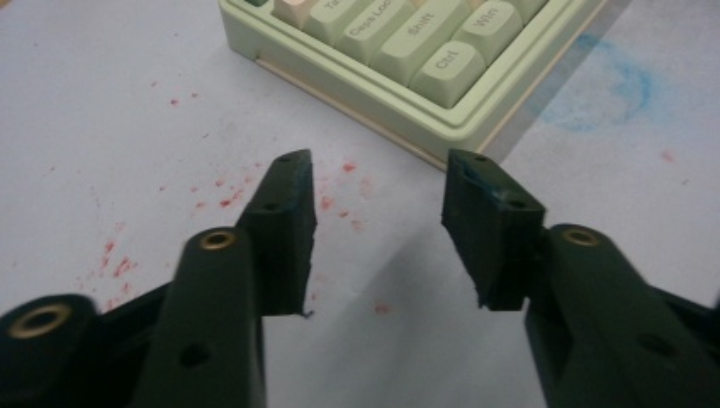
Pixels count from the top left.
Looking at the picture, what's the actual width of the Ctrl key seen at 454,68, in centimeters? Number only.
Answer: 2.2
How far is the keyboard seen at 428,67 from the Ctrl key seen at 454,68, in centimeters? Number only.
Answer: 0.9
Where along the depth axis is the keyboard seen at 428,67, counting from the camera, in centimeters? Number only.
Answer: 12.7
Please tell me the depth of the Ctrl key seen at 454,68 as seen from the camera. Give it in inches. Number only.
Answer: 4.9
